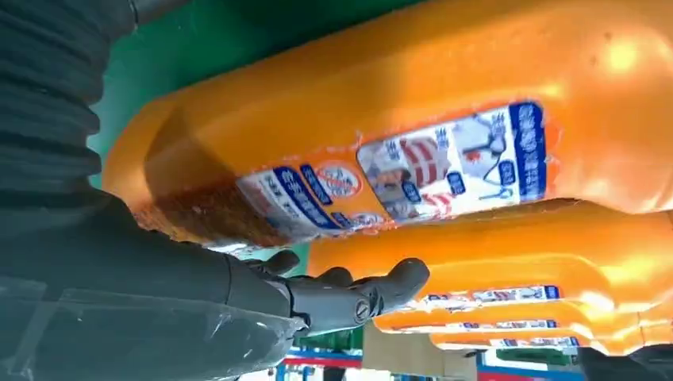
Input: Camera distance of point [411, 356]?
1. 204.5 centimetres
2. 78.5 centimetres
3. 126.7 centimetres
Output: 2
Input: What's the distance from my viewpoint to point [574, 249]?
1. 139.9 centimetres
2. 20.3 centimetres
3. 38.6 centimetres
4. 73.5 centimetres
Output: 2
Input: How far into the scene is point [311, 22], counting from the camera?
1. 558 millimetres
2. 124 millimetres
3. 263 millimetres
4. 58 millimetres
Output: 2
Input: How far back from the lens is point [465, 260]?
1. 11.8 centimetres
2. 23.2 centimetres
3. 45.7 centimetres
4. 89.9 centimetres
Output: 2
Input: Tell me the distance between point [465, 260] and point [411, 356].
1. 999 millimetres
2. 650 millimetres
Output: 2
